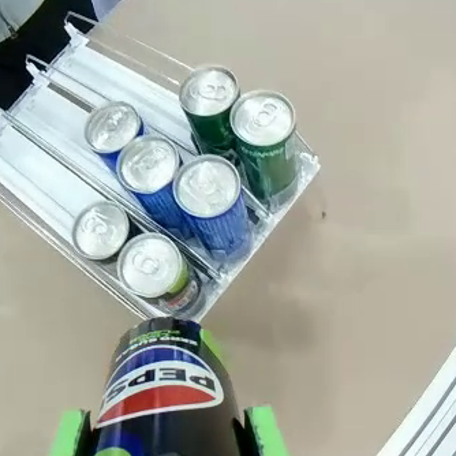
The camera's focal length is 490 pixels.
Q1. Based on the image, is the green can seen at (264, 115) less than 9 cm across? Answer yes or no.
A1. Yes

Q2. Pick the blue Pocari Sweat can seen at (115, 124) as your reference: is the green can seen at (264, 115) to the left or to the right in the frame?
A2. Right

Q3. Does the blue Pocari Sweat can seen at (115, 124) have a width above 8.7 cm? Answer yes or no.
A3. No

